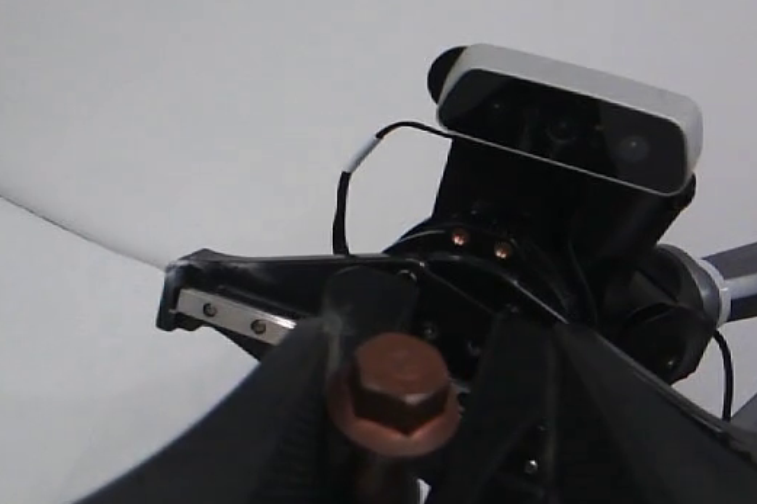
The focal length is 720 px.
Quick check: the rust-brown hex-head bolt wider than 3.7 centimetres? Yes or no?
no
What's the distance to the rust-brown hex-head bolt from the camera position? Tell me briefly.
Its depth is about 10.5 centimetres.
